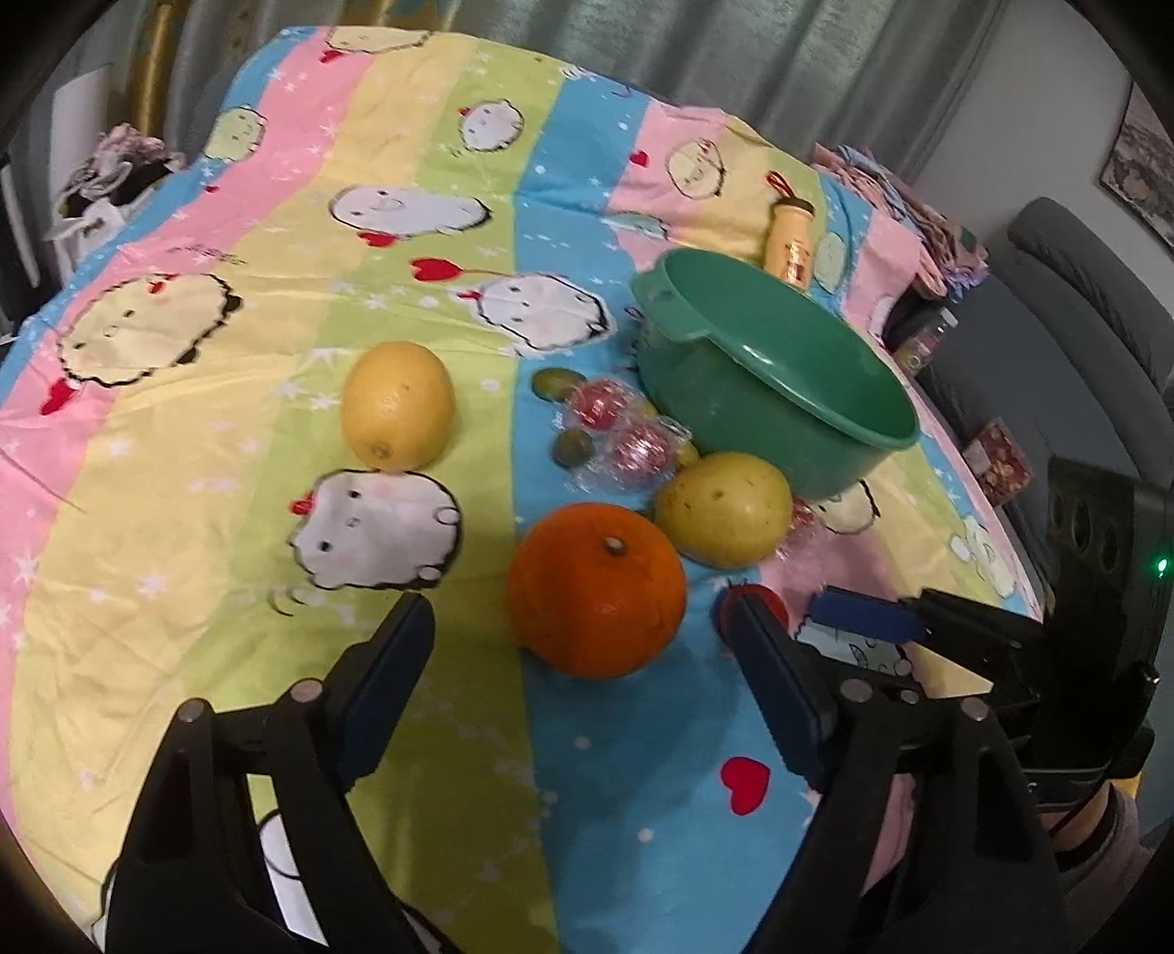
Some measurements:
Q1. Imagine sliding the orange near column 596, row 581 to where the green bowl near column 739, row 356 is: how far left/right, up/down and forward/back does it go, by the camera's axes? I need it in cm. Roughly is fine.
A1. 7 to the right / 9 up / 6 forward

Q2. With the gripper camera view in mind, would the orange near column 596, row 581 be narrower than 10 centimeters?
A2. Yes.

